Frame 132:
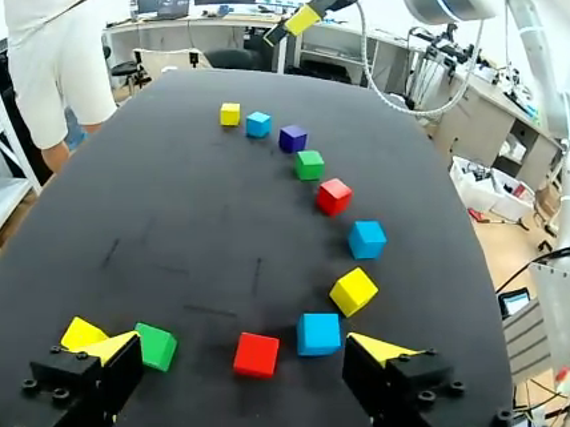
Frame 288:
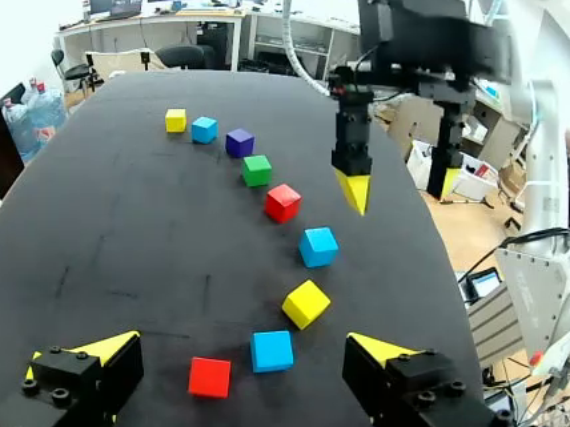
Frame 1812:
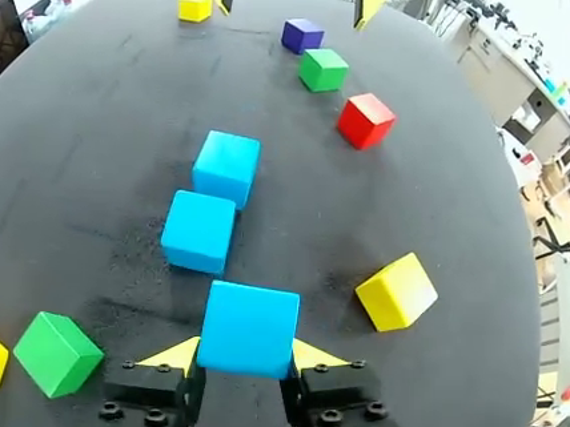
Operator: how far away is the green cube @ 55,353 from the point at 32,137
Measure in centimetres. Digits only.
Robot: 18.5
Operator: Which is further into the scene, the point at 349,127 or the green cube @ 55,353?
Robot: point at 349,127
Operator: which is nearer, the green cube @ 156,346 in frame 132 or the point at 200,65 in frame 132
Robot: green cube @ 156,346 in frame 132
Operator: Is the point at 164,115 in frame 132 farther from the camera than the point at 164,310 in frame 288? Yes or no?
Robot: yes
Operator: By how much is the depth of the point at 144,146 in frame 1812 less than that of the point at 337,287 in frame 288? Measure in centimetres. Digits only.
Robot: 12.4
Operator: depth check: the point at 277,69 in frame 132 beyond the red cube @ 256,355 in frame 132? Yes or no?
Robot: yes
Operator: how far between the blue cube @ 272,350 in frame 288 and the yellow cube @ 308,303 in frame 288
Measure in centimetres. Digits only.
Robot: 5.5
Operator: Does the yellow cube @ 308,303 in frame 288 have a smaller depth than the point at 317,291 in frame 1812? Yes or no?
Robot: no
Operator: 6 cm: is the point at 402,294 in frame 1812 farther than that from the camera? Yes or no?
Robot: yes
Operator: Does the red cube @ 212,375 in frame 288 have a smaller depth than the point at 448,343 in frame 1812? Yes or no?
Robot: no
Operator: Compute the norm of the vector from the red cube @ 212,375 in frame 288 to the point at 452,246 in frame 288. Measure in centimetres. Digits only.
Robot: 173.0
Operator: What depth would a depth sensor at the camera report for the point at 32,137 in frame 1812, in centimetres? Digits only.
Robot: 15.6
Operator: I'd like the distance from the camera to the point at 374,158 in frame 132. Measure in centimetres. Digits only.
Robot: 46.6
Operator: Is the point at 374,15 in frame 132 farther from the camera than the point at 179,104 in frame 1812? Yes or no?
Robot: yes
